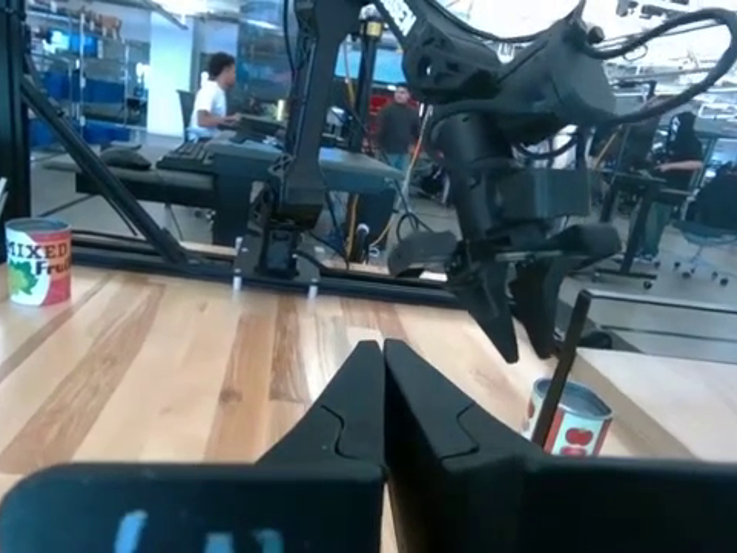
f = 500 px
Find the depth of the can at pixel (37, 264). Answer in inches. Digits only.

20.6

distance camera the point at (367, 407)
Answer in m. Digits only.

0.072

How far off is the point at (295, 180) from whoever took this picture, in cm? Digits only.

65.0

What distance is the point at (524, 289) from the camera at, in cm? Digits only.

40.9

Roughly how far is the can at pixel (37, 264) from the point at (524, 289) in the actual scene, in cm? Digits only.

51.0

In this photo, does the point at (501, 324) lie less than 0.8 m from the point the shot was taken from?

Yes

